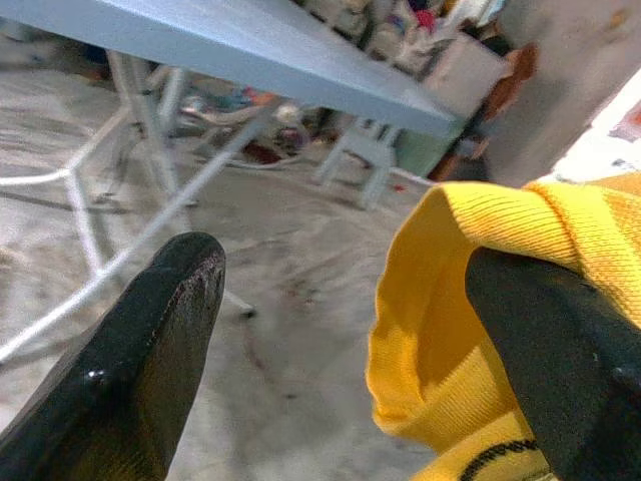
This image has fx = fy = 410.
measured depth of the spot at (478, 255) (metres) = 0.092
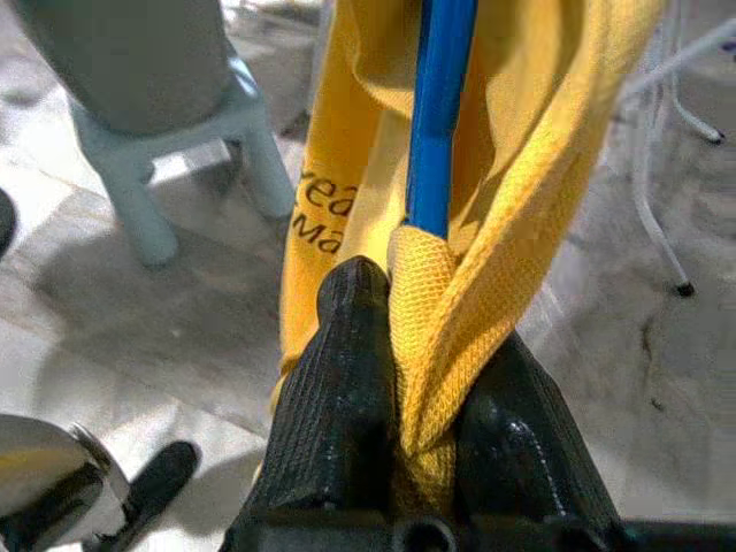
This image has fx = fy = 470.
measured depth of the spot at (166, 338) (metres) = 0.838
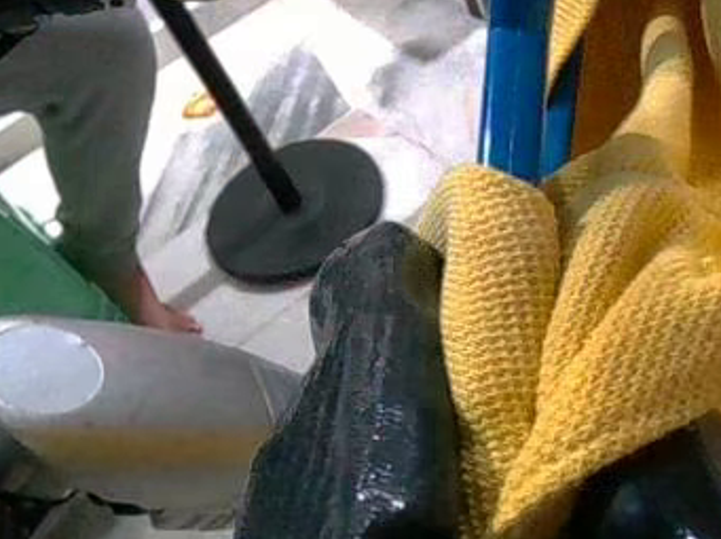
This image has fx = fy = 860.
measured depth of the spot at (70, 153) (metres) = 0.983
